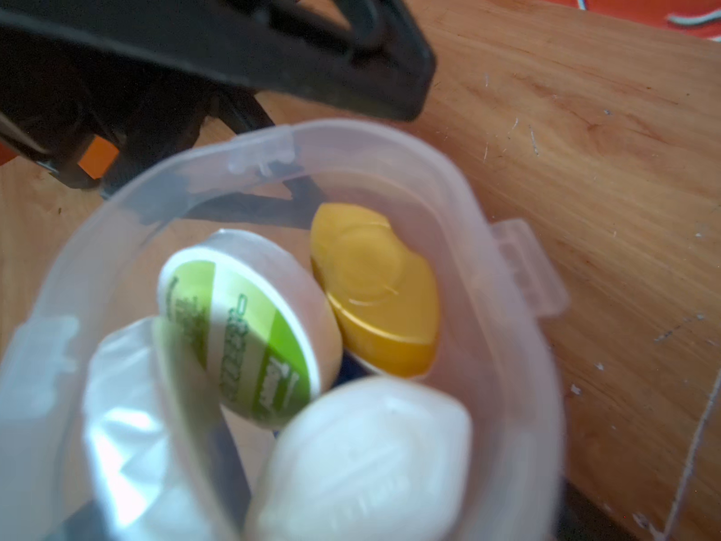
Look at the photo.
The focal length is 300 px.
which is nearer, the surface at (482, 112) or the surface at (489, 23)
surface at (482, 112)
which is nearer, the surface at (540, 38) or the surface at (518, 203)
surface at (518, 203)
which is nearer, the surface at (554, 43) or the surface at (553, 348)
surface at (553, 348)
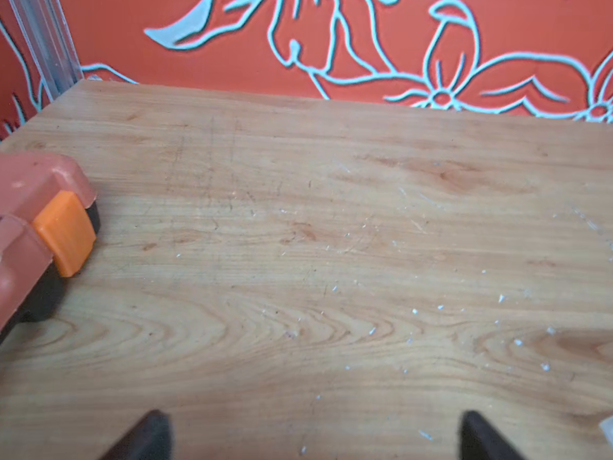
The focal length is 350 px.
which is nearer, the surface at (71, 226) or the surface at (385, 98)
surface at (71, 226)
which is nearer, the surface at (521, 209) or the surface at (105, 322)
surface at (105, 322)
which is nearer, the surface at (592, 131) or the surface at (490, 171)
surface at (490, 171)
